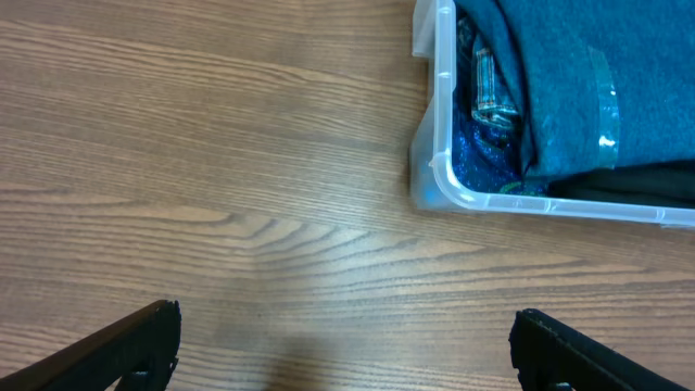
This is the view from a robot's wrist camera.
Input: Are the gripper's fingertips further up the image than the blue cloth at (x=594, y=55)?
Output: no
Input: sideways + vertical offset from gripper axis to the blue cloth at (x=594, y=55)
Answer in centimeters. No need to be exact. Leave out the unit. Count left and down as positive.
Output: -18, -5
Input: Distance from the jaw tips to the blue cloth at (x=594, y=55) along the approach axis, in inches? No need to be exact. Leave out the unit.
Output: 8
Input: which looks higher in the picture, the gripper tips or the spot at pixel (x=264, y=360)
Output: the gripper tips
